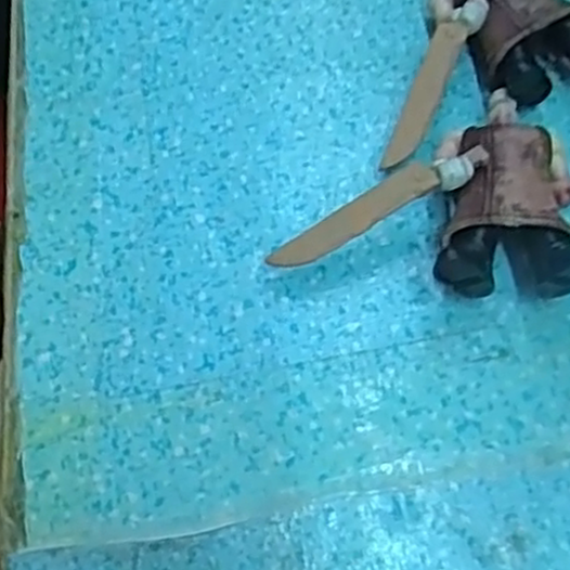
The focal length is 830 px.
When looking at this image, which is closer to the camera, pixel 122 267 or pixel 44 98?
pixel 122 267

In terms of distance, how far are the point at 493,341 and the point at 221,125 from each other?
0.314 feet

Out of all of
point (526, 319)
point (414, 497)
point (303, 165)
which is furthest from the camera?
point (303, 165)

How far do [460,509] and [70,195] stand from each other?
0.423 feet

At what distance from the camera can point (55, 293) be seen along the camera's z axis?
0.210m

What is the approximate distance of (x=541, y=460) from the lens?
189 mm

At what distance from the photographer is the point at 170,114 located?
23.6 centimetres

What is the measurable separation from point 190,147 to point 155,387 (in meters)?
0.071

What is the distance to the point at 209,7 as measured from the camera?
0.256m

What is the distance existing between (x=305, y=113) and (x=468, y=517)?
119 mm

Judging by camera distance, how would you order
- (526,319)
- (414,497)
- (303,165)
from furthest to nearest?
(303,165) > (526,319) > (414,497)

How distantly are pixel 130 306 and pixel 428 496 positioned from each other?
0.284 feet

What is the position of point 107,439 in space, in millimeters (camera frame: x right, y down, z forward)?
(-42, 37, 192)

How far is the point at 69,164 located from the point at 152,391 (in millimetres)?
72

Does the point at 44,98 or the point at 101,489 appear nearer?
the point at 101,489

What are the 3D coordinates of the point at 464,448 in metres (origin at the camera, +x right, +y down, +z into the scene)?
(0.041, 0.038, 0.191)

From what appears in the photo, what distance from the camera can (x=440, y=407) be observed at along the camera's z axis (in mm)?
196

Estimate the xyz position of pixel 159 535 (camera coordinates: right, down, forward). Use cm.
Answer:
(-2.8, 5.6, 17.9)

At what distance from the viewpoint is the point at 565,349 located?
0.203 meters

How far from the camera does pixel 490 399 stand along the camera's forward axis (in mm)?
197

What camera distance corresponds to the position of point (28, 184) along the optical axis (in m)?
0.225

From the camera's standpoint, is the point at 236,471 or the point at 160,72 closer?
the point at 236,471

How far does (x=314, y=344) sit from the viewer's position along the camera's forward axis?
205 mm
